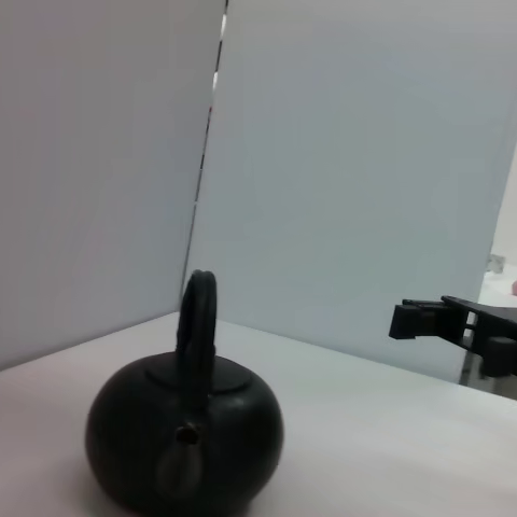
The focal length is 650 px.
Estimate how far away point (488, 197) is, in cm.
79.3
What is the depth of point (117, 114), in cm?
68.6
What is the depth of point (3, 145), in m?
0.548
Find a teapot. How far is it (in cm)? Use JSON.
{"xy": [184, 435], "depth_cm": 36.7}
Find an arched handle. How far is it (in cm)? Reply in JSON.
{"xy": [196, 350], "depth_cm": 40.1}
